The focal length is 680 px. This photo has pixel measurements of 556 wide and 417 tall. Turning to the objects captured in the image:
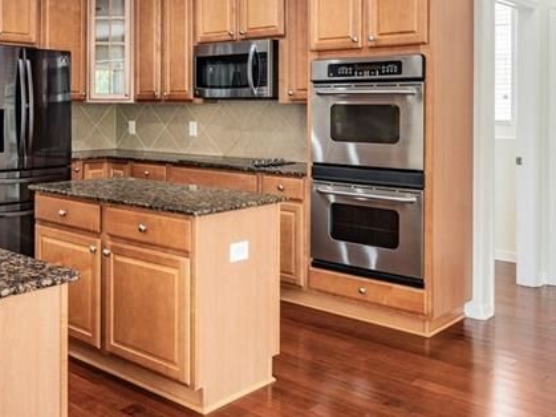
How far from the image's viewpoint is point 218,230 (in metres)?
3.03

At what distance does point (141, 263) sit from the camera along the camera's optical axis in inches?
123

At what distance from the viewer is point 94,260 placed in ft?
10.9

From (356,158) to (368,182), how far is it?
0.54 ft

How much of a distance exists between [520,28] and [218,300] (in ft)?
11.1

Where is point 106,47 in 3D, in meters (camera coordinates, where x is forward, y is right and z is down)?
(5.69, -1.51, -1.42)

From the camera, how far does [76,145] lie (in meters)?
6.00

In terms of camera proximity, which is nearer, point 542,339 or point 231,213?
point 231,213

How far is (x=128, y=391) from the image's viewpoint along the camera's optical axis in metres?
3.26

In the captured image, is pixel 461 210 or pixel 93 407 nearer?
pixel 93 407

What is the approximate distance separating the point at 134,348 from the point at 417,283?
1774 millimetres

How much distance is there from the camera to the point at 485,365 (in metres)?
3.82

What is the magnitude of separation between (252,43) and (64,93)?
4.95 ft

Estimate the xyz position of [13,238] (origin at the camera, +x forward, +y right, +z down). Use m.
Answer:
(4.69, -1.89, 0.22)

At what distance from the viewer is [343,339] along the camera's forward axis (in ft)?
13.6

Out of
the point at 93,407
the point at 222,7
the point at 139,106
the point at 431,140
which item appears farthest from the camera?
the point at 139,106

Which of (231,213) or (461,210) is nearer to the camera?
(231,213)

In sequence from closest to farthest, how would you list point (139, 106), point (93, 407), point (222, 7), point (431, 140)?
point (93, 407) < point (431, 140) < point (222, 7) < point (139, 106)

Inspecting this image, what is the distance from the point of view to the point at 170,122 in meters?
6.04

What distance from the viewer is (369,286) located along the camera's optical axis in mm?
4389

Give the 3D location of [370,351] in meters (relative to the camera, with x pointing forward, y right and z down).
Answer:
(3.96, 0.48, 0.75)

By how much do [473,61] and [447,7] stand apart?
503 mm

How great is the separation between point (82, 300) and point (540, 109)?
3.69 m
